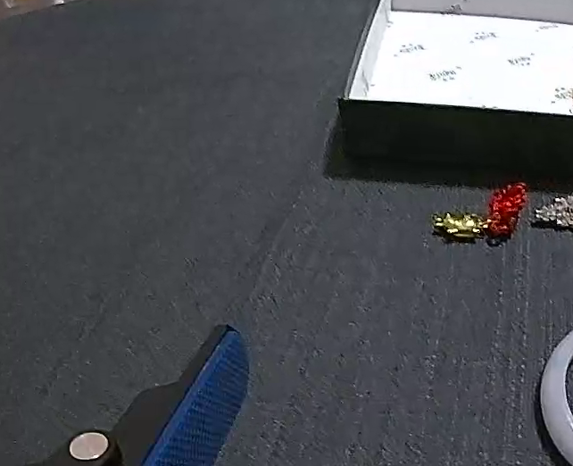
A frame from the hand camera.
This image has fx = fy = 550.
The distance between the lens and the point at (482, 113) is 22 cm.
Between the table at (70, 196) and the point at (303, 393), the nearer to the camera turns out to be the point at (303, 393).
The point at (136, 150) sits 29 cm from the camera.
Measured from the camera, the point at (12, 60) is 43 cm away.
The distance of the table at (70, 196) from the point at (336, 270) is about 15 cm.
